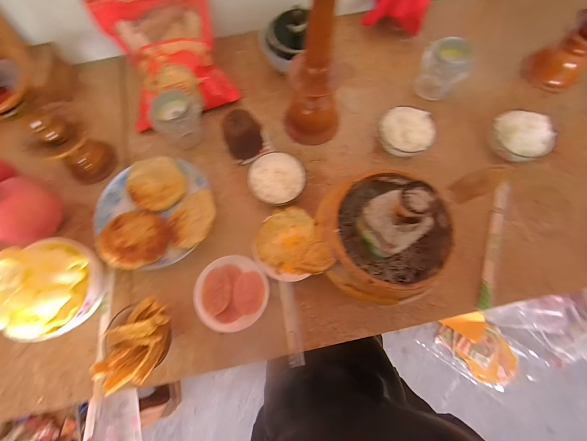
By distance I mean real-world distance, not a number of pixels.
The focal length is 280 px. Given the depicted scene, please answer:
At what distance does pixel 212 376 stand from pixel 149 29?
1.214 meters

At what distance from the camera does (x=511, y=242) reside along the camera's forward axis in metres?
0.433

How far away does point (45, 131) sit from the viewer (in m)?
0.362

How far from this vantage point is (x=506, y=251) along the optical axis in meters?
0.430

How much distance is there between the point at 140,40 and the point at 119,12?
0.213 ft

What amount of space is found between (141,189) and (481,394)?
55.01 inches

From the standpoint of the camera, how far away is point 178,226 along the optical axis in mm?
407

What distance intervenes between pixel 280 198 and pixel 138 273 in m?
0.245

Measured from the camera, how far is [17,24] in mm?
431

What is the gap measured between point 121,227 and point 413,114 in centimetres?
47.8

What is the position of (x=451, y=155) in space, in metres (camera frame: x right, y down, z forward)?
(0.271, -0.113, 0.493)

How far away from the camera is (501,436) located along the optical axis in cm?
110.0

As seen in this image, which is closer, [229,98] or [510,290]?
[510,290]

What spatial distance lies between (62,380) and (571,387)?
1661 mm

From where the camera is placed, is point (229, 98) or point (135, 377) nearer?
point (135, 377)

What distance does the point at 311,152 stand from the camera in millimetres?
477

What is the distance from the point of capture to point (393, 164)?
0.473 metres

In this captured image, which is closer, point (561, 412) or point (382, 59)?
point (382, 59)

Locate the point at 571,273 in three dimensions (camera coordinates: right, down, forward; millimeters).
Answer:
(395, 76, 415)

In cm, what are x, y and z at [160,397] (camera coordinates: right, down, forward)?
(-48.9, 64.5, 100.6)

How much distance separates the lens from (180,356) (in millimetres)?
385

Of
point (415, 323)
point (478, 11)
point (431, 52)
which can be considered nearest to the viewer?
point (415, 323)

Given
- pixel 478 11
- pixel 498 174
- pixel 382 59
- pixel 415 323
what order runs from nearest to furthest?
pixel 498 174 < pixel 415 323 < pixel 382 59 < pixel 478 11
